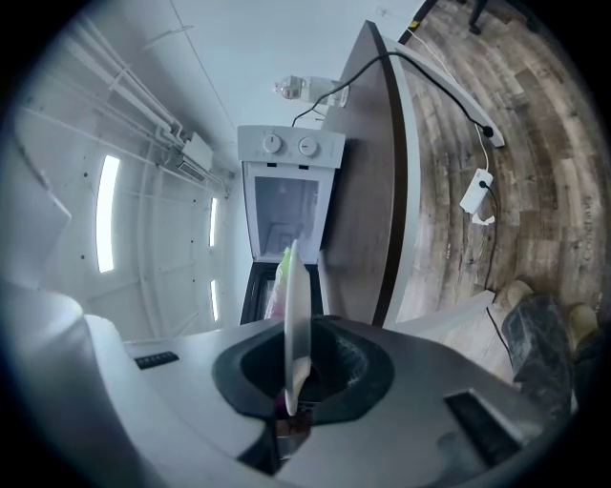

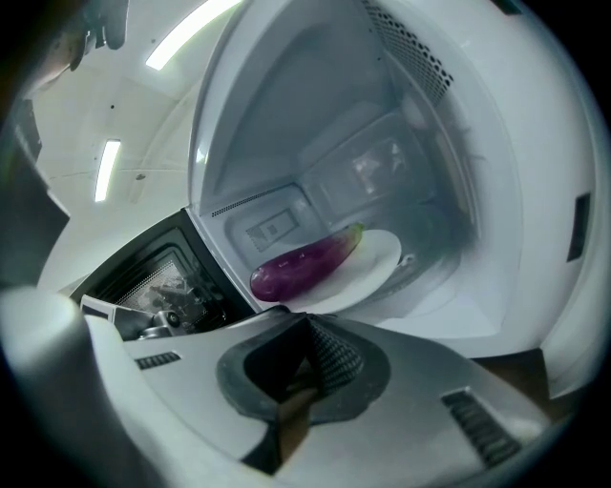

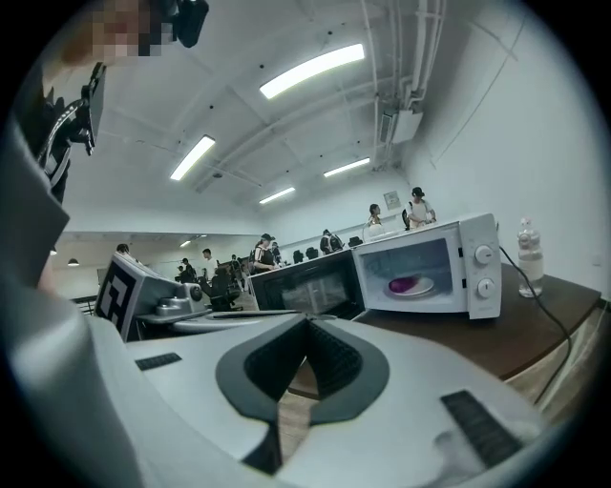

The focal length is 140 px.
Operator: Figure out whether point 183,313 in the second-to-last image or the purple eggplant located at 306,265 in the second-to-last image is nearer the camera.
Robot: The purple eggplant located at 306,265 in the second-to-last image is closest.
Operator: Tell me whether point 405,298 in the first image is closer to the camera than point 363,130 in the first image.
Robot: no
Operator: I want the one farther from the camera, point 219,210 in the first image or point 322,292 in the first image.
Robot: Point 219,210 in the first image sits farther back.
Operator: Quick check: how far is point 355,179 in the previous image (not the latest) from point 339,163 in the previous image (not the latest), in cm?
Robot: roughly 5.0 centimeters
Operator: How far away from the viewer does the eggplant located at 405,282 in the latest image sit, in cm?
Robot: It's 40.9 centimeters away.
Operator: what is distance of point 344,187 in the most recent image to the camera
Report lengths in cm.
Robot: Its depth is about 440.4 centimeters.
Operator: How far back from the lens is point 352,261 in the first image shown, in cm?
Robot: Estimated at 27.3 centimeters.
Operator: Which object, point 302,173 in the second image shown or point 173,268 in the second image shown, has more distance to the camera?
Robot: Point 302,173 in the second image shown.
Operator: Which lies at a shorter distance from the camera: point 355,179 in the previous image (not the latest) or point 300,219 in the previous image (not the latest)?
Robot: Point 355,179 in the previous image (not the latest) is in front.
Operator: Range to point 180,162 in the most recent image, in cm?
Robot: Point 180,162 in the most recent image sits about 172.9 centimeters away.
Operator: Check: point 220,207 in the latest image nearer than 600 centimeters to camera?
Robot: yes
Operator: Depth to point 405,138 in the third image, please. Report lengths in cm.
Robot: The camera is 240.2 centimeters from point 405,138 in the third image.
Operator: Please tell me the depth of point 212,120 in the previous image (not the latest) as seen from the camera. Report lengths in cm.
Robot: Close to 7.1 centimeters.
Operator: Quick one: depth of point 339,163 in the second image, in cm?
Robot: Looks like 29.1 centimeters.
